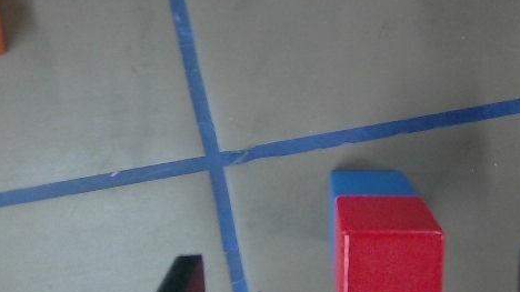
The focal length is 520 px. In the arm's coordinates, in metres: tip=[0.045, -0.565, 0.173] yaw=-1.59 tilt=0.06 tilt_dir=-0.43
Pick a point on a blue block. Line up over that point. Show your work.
Blue block: pixel (346, 182)
Spot straight below the gripper: (332, 150)
Gap right in the image: about 0.007 m
Gap up in the image: about -0.016 m
Image right, in the arm's axes = (cos(yaw), sin(yaw)) = (cos(-1.59), sin(-1.59)) = (-0.019, -1.000)
Image up, in the arm's axes = (-sin(yaw), cos(yaw)) = (1.000, -0.019)
Move = gap right * image right + gap up * image up = 0.007 * (-0.019, -1.000) + (-0.016) * (1.000, -0.019) = (-0.016, -0.007) m
New position = tip + move = (0.045, -0.565) + (-0.016, -0.007) = (0.029, -0.572) m
Distance to move = sqrt((-0.016)^2 + (-0.007)^2) = 0.017 m
Lined up before moving (within 0.02 m)? 0.017 < 0.02, so yes
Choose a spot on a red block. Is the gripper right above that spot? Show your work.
Red block: pixel (390, 237)
Spot straight below the gripper: (332, 150)
Gap right in the image: about 0.022 m
Gap up in the image: about -0.023 m
Image right, in the arm's axes = (cos(yaw), sin(yaw)) = (cos(-1.59), sin(-1.59)) = (-0.019, -1.000)
Image up, in the arm's axes = (-sin(yaw), cos(yaw)) = (1.000, -0.019)
Move = gap right * image right + gap up * image up = 0.022 * (-0.019, -1.000) + (-0.023) * (1.000, -0.019) = (-0.023, -0.022) m
New position = tip + move = (0.045, -0.565) + (-0.023, -0.022) = (0.022, -0.587) m
Distance to move = sqrt((-0.023)^2 + (-0.022)^2) = 0.032 m
Lined up (within 0.02 m)? 0.032 >= 0.02, so no
